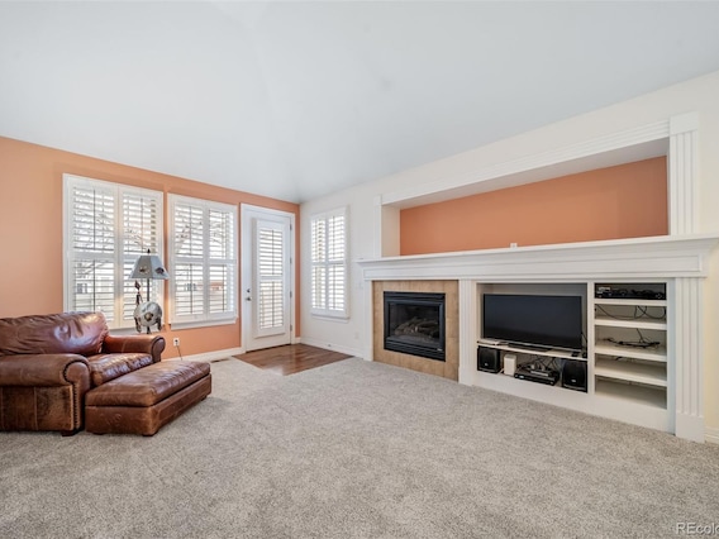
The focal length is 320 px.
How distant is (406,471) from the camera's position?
196 cm

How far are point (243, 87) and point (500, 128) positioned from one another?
9.33 ft

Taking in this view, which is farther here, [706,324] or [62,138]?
[62,138]

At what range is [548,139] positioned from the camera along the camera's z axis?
320 cm

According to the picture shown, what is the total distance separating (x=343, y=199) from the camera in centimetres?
519

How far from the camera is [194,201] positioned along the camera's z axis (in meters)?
4.61

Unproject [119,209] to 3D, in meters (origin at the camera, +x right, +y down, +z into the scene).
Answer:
(-3.02, -0.76, 3.95)

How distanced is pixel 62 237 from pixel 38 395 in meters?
2.01

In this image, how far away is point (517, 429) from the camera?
2546mm

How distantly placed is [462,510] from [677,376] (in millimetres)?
2073

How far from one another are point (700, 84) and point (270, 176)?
4738 mm

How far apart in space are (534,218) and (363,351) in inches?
114

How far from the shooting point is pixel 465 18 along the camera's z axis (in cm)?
255

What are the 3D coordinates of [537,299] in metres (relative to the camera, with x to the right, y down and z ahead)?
(1.80, 0.30, 3.26)

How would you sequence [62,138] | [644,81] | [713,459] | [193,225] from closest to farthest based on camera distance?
[713,459] → [644,81] → [62,138] → [193,225]

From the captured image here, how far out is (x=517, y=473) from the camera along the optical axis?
196 cm

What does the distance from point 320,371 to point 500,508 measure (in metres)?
2.70

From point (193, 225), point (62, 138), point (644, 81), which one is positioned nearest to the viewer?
point (644, 81)

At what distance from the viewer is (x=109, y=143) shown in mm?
3697

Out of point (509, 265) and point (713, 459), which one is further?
point (509, 265)

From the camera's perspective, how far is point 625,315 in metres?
3.06

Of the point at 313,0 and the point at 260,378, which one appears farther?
the point at 260,378

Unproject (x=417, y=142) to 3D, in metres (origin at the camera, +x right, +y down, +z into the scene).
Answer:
(0.69, -1.53, 3.84)
